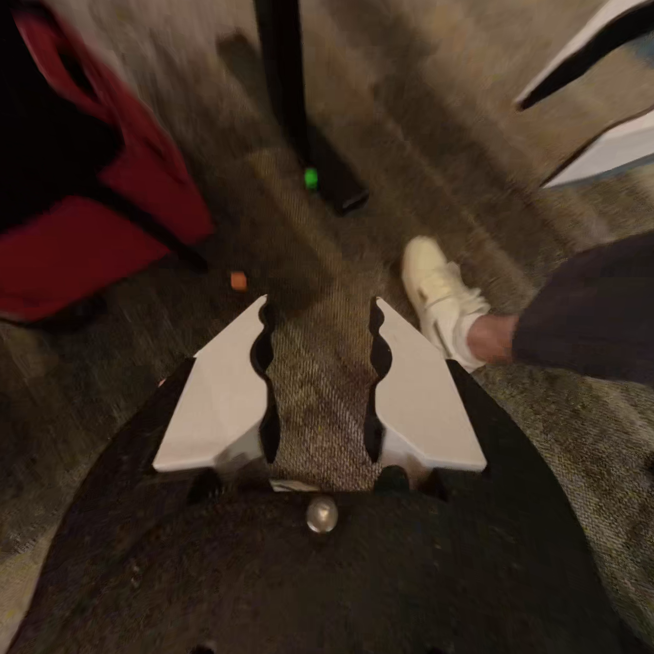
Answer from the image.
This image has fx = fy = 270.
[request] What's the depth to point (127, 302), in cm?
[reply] 58.6 cm
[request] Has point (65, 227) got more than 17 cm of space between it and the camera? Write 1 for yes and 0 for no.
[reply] 1
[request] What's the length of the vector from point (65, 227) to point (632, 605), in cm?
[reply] 113.1 cm
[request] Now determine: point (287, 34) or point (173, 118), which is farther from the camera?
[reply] point (173, 118)
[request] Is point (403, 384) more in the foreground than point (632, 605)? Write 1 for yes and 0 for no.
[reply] 1
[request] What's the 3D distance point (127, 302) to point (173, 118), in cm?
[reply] 47.2 cm
